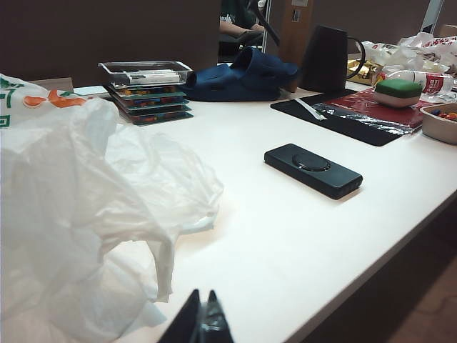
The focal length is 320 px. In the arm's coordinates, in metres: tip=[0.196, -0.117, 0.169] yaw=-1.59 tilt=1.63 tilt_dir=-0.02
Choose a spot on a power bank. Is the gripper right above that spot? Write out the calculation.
Power bank: at (313, 169)
Where the gripper would land: below the image
Gap right in the image ≈ 0.120 m
Gap up in the image ≈ 0.360 m
Image right, in the arm's axes = (cos(yaw), sin(yaw)) = (cos(-1.59), sin(-1.59)) = (-0.019, -1.000)
Image up, in the arm's axes = (-sin(yaw), cos(yaw)) = (1.000, -0.019)
Move = gap right × image right + gap up × image up = 0.120 × (-0.019, -1.000) + 0.360 × (1.000, -0.019) = (0.358, -0.127) m
Goal = tip + move = (0.196, -0.117) + (0.358, -0.127) = (0.554, -0.244) m
Distance to move = √(0.358² + (-0.127)²) = 0.380 m
Lined up (within 0.02 m)? 0.380 ≥ 0.02, so no
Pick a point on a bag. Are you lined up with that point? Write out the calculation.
Bag: at (78, 214)
Where the gripper would land: below the image
Gap right in the image ≈ -0.089 m
Gap up in the image ≈ 0.100 m
Image right, in the arm's axes = (cos(yaw), sin(yaw)) = (cos(-1.59), sin(-1.59)) = (-0.019, -1.000)
Image up, in the arm's axes = (-sin(yaw), cos(yaw)) = (1.000, -0.019)
Move = gap right × image right + gap up × image up = -0.089 × (-0.019, -1.000) + 0.100 × (1.000, -0.019) = (0.102, 0.087) m
Goal = tip + move = (0.196, -0.117) + (0.102, 0.087) = (0.298, -0.030) m
Distance to move = √(0.102² + 0.087²) = 0.134 m
Lined up (within 0.02 m)? 0.134 ≥ 0.02, so no
